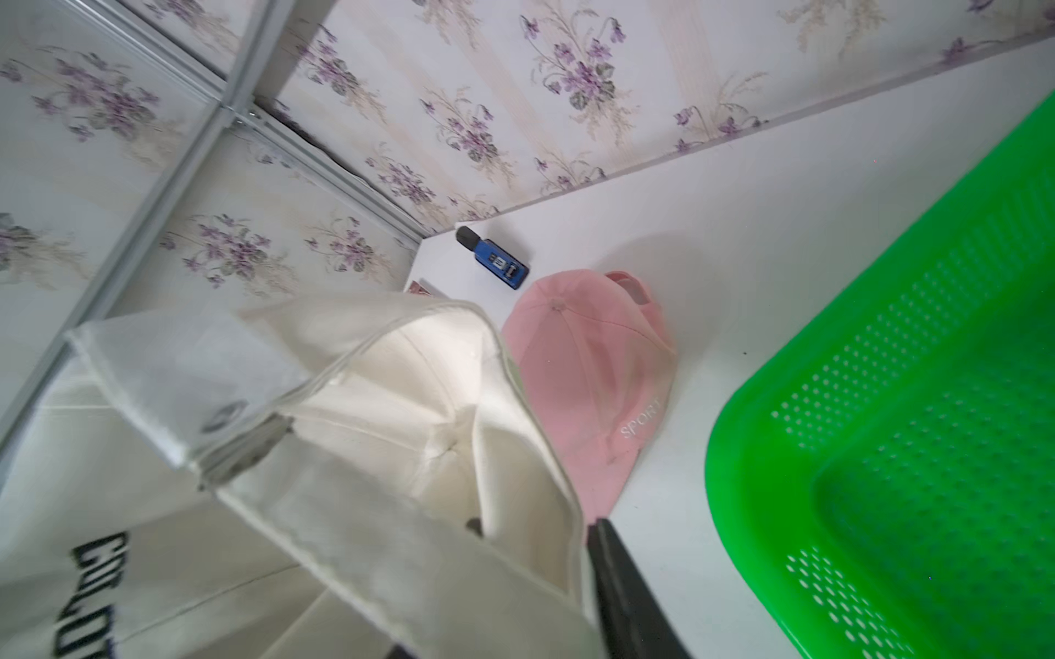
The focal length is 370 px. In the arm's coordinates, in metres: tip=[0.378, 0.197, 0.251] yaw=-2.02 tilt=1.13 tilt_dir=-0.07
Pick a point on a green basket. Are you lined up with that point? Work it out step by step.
Green basket: pixel (914, 400)
Spot straight below the gripper: (752, 557)
Offset right in the picture ≈ 0.118 m
Offset up in the picture ≈ 0.081 m
Picture right, in the arm's axes = (cos(yaw), sin(yaw)) = (cos(-2.02), sin(-2.02)) = (-0.434, -0.901)
Picture up, in the arm's axes = (-sin(yaw), cos(yaw)) = (0.901, -0.434)
Move = offset right × picture right + offset up × picture up = 0.118 × (-0.434, -0.901) + 0.081 × (0.901, -0.434) = (0.022, -0.141) m
Target = tip + move = (0.378, 0.197) + (0.022, -0.141) = (0.400, 0.056) m
Length of the move = √(0.022² + (-0.141)²) = 0.143 m
Lined up (within 0.02 m)? 0.143 ≥ 0.02, so no
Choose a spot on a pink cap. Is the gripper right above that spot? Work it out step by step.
Pink cap: pixel (588, 366)
Spot straight below the gripper: (752, 557)
Offset right in the picture ≈ -0.073 m
Offset up in the picture ≈ 0.130 m
Picture right, in the arm's axes = (cos(yaw), sin(yaw)) = (cos(-2.02), sin(-2.02)) = (-0.434, -0.901)
Picture up, in the arm's axes = (-sin(yaw), cos(yaw)) = (0.901, -0.434)
Move = offset right × picture right + offset up × picture up = -0.073 × (-0.434, -0.901) + 0.130 × (0.901, -0.434) = (0.149, 0.009) m
Target = tip + move = (0.378, 0.197) + (0.149, 0.009) = (0.527, 0.206) m
Length of the move = √(0.149² + 0.009²) = 0.149 m
Lined up (within 0.02 m)? 0.149 ≥ 0.02, so no
